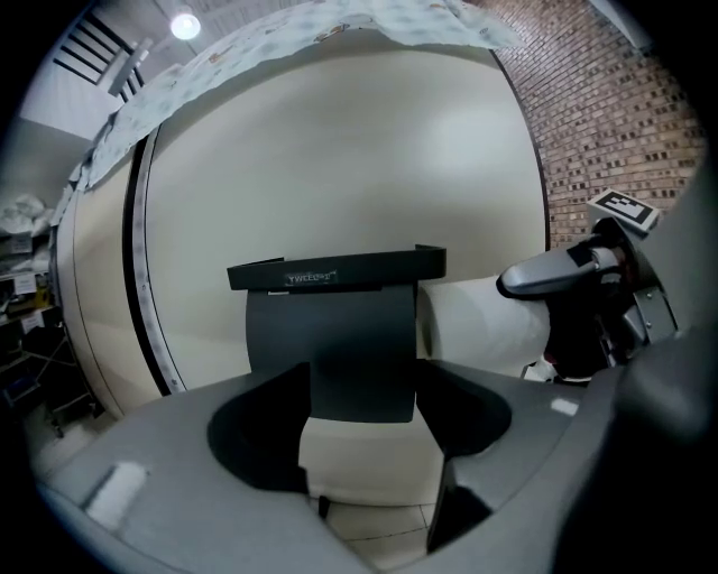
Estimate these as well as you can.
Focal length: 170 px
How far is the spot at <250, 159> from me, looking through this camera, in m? Approx. 0.198 m.
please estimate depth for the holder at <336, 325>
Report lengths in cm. Approx. 10.6 cm.
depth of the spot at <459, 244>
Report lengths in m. Approx. 0.193 m.
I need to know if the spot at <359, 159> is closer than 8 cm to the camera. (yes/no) No.
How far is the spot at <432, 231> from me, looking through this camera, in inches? Approx. 7.6 in.
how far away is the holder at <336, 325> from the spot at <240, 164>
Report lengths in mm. Approx. 293 mm.
